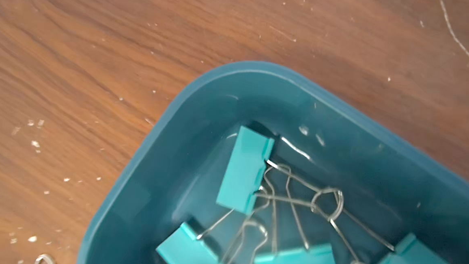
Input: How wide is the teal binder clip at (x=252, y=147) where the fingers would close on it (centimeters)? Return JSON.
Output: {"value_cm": 2.5}
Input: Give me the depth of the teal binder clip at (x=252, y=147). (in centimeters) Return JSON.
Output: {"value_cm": 18.4}
